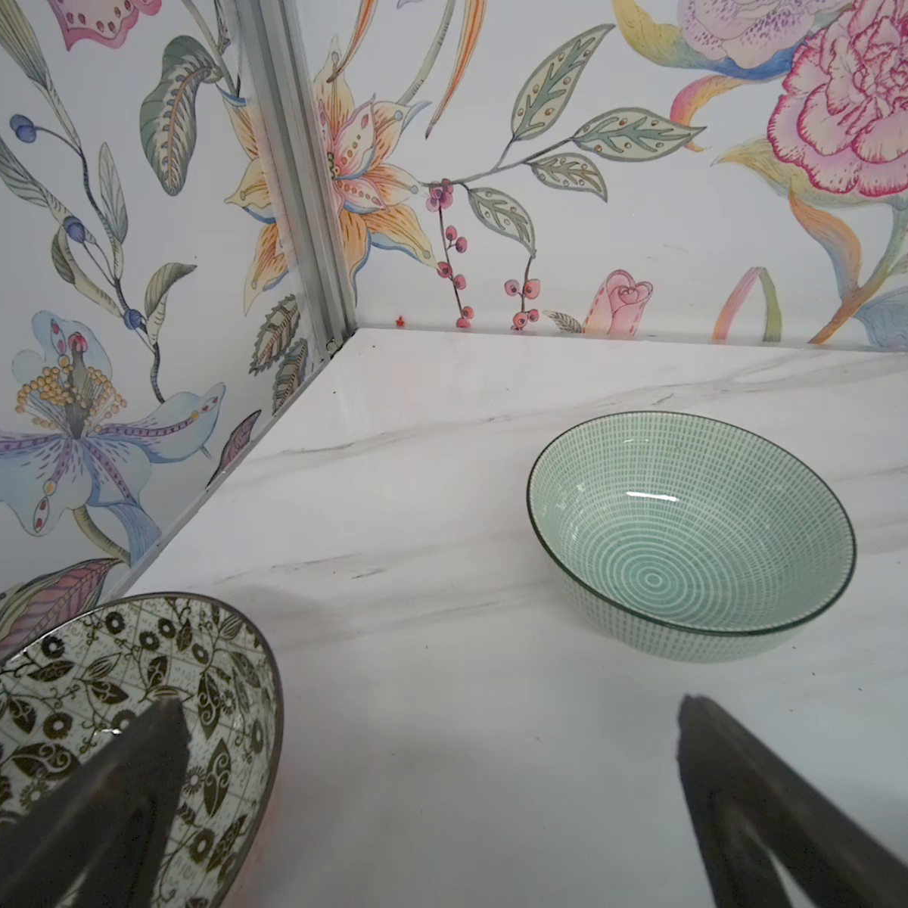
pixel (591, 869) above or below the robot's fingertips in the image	Below.
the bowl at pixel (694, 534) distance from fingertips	18 centimeters.
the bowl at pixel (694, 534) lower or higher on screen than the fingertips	Higher.
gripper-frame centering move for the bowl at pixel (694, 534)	Right by 12 centimeters / down by 5 centimeters.
